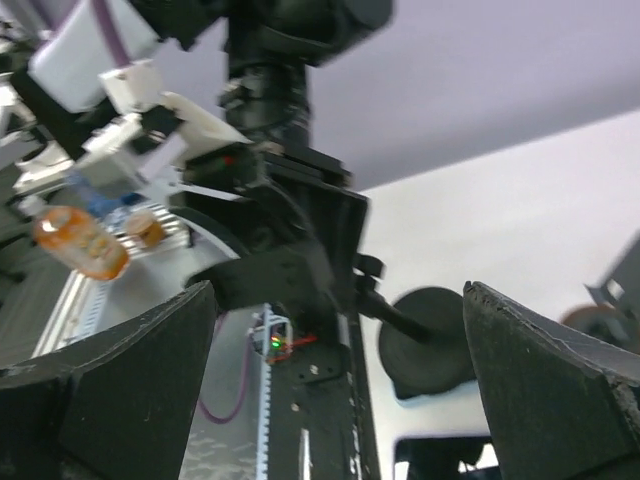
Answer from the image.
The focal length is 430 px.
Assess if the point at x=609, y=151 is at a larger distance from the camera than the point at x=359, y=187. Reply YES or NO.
NO

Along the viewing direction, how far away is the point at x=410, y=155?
0.81m, roughly.

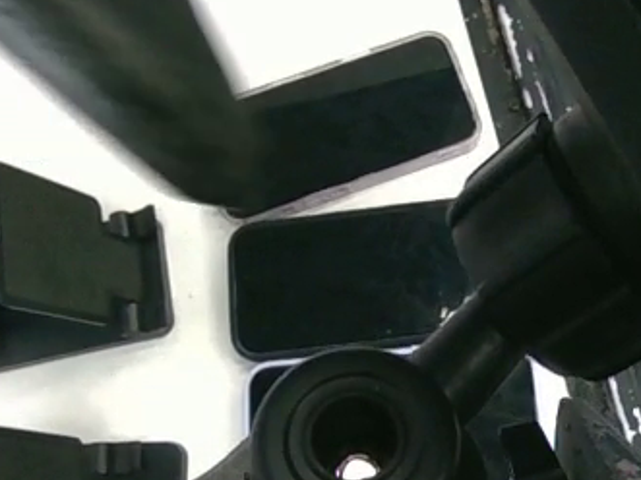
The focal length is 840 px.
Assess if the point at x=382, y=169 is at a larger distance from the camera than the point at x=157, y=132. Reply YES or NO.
YES

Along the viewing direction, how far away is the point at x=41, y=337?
0.47m, roughly.

